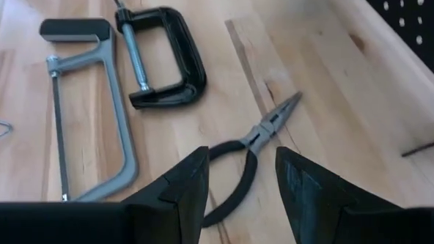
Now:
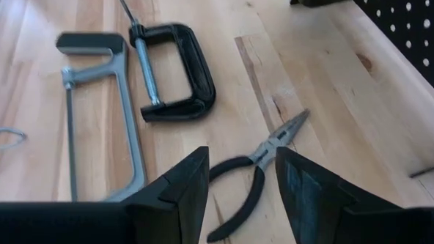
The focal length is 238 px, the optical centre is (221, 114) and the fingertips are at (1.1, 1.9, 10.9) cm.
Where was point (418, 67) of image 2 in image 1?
[412, 46]
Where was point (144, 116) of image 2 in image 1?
[134, 103]
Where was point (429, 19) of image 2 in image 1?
out of view
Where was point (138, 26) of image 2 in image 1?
[124, 11]
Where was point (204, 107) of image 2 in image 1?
[195, 92]
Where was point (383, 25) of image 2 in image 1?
[376, 3]
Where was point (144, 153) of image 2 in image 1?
[135, 140]
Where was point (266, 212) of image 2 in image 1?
[259, 195]
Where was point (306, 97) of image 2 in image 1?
[298, 80]
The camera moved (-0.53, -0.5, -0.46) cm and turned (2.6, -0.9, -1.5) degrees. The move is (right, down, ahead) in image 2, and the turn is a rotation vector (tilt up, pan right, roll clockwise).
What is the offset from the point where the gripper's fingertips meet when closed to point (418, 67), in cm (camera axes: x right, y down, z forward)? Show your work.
Match in image 1: (412, 46)
Lens distortion: small
Corrected for the turn = (412, 46) rotated by (-2.6, 0.9, 1.5) degrees = (418, 62)
Disparity in y = 62 - 67 = -5 px, too small to triangulate
Estimated depth ≈ 23.6 cm
Right of the camera ≈ 19.9 cm
Down from the camera ≈ -4.7 cm
From the fingertips = (right, down, depth) - fingertips = (19.9, -4.7, 23.6) - (1.1, 1.9, 10.9) = (18.8, -6.6, 12.7) cm
If I closed now, would that point be between the fingertips? no
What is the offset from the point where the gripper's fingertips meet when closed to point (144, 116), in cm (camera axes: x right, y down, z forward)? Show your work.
Match in image 1: (134, 103)
Lens distortion: small
Corrected for the turn = (134, 103) rotated by (-2.6, 0.9, 1.5) degrees = (138, 112)
Disparity in x = 138 - 144 = -6 px, too small to triangulate
Estimated depth ≈ 24.6 cm
Right of the camera = (x - centre x) * depth / focal length = (144 - 221) * 24.6 / 238 = -8.0 cm
Down from the camera = (y - centre y) * depth / focal length = (116 - 114) * 24.6 / 238 = 0.2 cm
From the fingertips = (right, down, depth) - fingertips = (-8.0, 0.2, 24.6) - (1.1, 1.9, 10.9) = (-9.1, -1.7, 13.7) cm
If I closed now, would that point be between the fingertips? no
